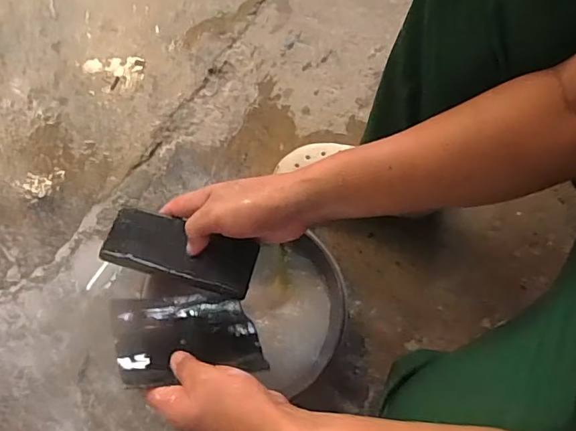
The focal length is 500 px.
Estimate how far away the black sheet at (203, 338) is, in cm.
50.0
